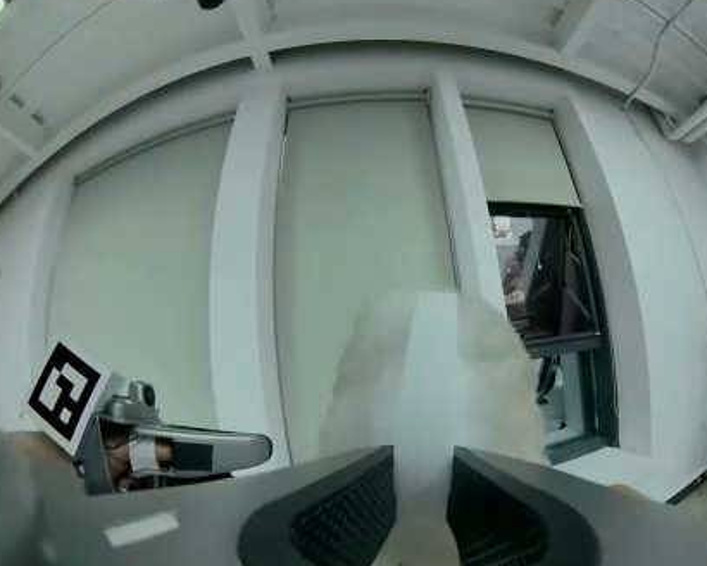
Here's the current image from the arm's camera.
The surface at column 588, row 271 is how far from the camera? 1.077 m
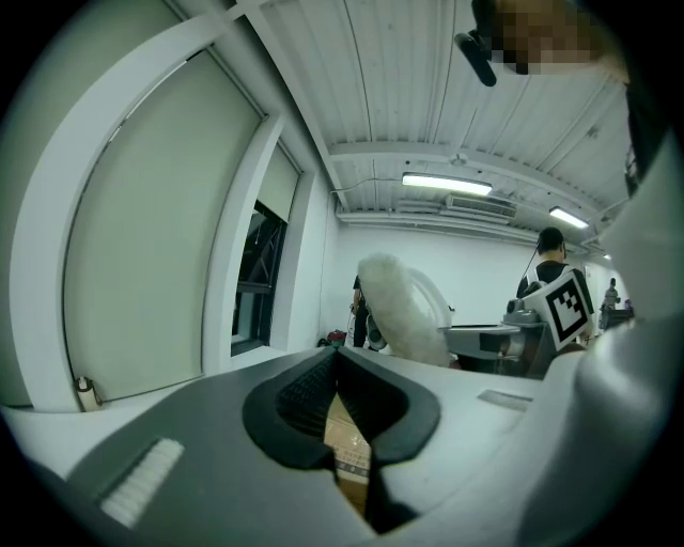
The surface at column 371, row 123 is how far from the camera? 1.371 m
